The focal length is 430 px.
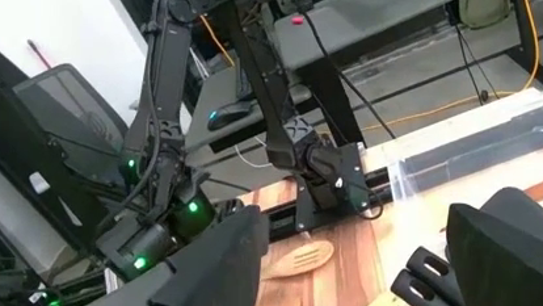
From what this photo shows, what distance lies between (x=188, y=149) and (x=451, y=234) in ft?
3.535

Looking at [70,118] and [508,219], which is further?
[70,118]

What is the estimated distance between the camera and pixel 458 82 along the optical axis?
2.737 m

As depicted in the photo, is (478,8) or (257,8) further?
(478,8)

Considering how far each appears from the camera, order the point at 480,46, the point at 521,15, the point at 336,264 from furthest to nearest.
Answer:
the point at 480,46, the point at 521,15, the point at 336,264

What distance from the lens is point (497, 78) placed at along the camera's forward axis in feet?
8.407

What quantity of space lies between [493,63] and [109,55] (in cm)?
278.5

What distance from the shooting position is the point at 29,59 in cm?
312.3

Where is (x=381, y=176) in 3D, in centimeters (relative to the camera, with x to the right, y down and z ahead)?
(19.0, 4.1, 71.6)

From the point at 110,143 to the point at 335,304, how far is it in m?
2.159

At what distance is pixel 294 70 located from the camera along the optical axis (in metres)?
1.032

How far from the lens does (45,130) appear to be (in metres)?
0.662

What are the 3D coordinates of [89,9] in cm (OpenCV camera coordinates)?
(-129.0, -102.7, 317.7)

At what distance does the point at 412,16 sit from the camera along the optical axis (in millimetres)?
1039

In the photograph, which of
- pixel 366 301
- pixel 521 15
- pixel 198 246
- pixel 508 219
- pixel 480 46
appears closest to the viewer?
pixel 198 246

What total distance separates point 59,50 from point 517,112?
3.245 meters

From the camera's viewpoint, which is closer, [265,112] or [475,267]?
[475,267]

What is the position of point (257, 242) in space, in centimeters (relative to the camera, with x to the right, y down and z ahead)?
(-0.3, 2.1, 9.9)

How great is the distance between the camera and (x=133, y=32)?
333.9 cm

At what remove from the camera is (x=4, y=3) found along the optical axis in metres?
2.986

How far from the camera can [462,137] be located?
0.646 m

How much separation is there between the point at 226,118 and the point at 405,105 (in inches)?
76.81

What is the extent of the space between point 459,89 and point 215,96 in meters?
1.868
